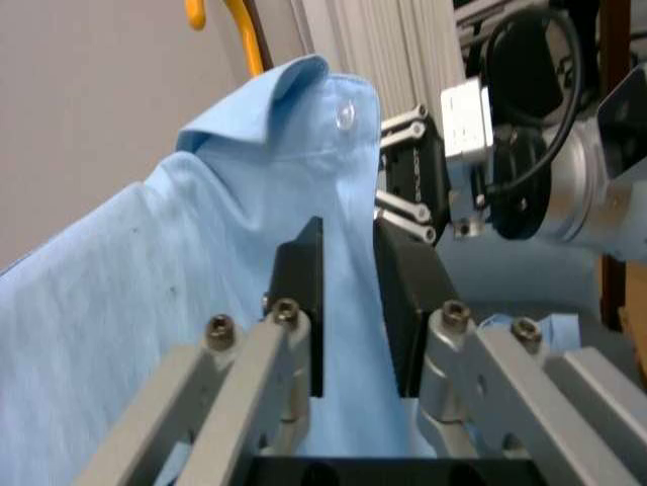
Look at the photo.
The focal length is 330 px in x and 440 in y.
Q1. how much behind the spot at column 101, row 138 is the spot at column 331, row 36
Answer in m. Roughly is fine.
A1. Roughly 0.52 m.

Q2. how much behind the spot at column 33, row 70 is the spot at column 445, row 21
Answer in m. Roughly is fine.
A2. Roughly 0.49 m.

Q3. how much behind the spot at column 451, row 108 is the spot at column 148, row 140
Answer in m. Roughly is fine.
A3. Roughly 0.48 m.

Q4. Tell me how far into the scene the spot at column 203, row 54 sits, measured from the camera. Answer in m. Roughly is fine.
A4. Roughly 0.80 m.

